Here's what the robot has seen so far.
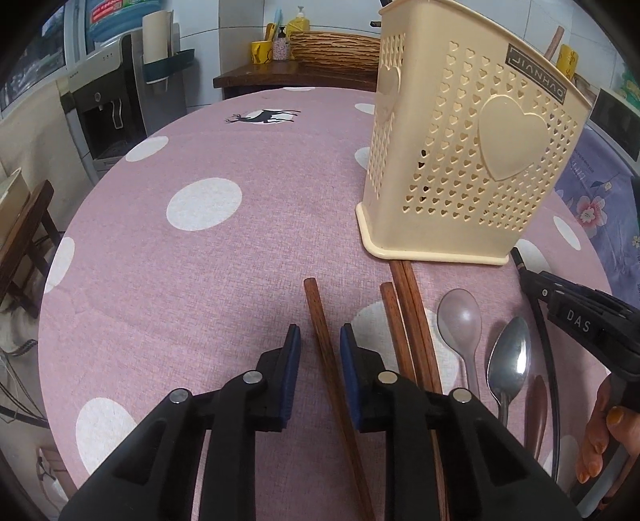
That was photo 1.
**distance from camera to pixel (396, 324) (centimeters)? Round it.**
13

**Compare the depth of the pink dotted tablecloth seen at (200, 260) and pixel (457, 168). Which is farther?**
pink dotted tablecloth seen at (200, 260)

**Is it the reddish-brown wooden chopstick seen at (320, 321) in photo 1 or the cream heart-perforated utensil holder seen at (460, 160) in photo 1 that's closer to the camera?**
cream heart-perforated utensil holder

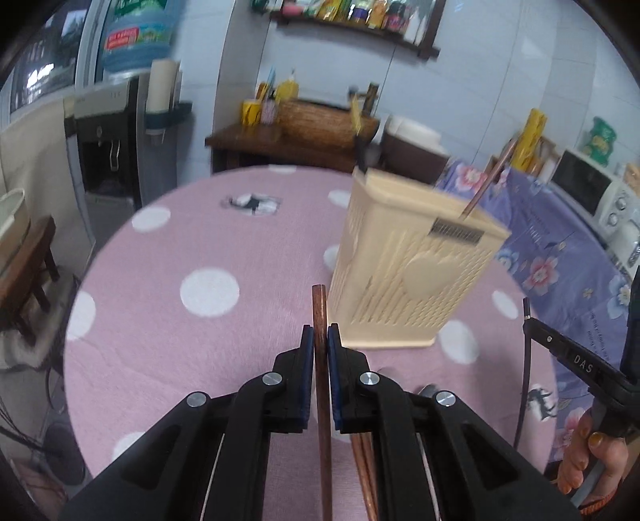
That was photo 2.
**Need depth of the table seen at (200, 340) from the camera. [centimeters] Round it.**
21

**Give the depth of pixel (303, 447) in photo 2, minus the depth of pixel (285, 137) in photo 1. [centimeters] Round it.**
-10

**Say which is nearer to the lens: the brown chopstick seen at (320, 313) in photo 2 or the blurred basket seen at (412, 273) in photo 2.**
brown chopstick

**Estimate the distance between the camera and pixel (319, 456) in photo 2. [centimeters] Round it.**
16

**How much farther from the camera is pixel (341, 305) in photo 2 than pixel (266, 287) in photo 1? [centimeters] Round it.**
6

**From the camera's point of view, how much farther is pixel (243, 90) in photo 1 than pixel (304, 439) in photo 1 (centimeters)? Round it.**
50

